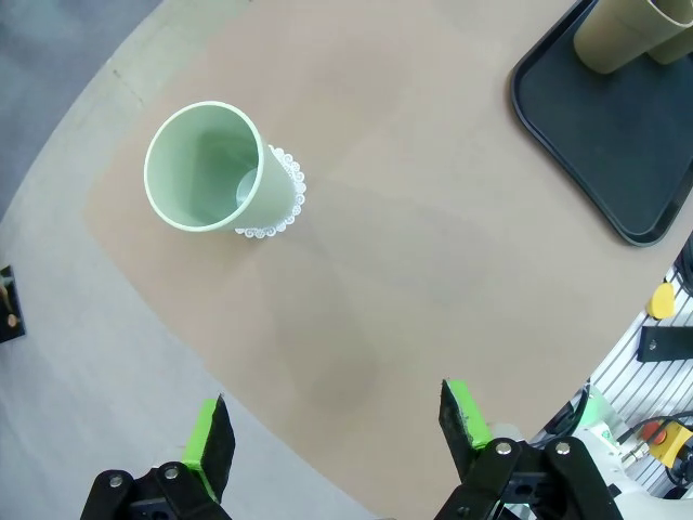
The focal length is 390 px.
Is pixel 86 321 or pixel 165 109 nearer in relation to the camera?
pixel 165 109

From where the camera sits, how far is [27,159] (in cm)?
128.0

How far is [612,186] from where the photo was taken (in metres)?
0.36

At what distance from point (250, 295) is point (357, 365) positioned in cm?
13.2

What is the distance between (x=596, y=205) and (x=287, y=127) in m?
0.34

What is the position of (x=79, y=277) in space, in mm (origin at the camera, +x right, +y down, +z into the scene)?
(-1029, 45, 1316)

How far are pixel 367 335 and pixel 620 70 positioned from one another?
45.1 centimetres

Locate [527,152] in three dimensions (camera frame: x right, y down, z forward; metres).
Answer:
(0.200, -0.121, 0.374)

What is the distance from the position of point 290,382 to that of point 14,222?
172.5 centimetres

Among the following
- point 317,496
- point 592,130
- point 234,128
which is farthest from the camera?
point 317,496

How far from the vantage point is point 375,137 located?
0.38 m

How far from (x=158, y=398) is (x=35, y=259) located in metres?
0.82

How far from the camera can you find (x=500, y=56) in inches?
14.59

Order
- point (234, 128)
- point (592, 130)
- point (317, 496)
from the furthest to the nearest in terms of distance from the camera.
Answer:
point (317, 496) → point (592, 130) → point (234, 128)

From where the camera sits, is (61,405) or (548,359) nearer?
(548,359)

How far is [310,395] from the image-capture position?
1.311 ft

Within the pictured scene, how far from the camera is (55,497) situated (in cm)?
139.8

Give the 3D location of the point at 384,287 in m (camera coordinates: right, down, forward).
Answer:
(0.044, 0.021, 0.390)

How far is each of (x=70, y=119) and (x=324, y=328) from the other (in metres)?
1.57

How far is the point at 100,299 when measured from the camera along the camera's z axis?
131.3cm

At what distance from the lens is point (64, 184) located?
130.1 cm

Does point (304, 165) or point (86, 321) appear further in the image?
point (86, 321)

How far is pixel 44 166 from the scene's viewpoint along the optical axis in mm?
1306
